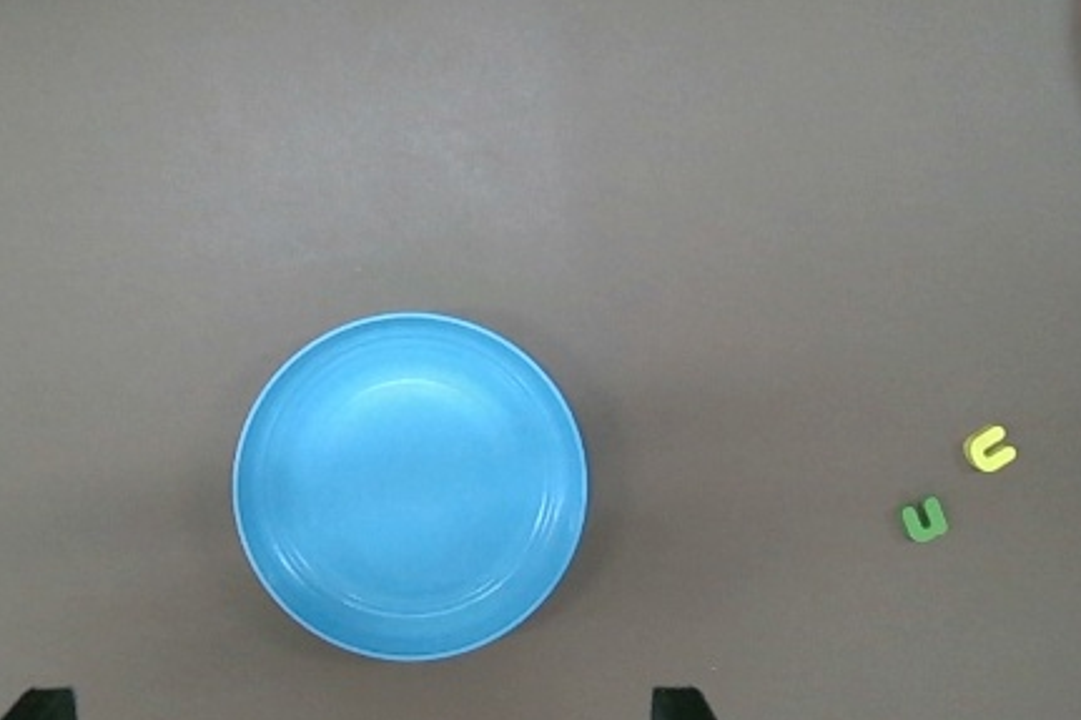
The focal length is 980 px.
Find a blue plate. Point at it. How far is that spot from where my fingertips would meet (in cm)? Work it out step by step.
Where the fingertips would meet: pixel (368, 709), depth ≈ 16.4 cm
Blue plate: pixel (407, 475), depth ≈ 56.3 cm
Forward = object depth - fingertip depth = 56.3 - 16.4 = 39.9 cm
Right of the fingertips ≈ -0.2 cm
Down from the fingertips ≈ 1.5 cm
Straight-line distance = √(forward² + right² + down²) = √(39.9² + (-0.2)² + 1.5²) = 39.9 cm
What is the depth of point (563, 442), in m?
0.55
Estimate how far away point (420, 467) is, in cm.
56.3
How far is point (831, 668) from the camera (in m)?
0.58
